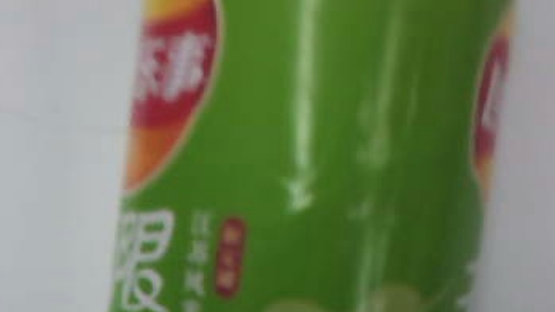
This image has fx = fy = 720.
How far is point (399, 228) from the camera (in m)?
0.11
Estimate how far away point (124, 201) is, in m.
0.13
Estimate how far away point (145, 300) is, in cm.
11.7
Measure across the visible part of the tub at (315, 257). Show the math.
Actual span ≈ 6.0 cm
Edges: (119, 222), (477, 257)
Span in the image = sqrt((477 - 119)^2 + (257 - 222)^2) = 360 px
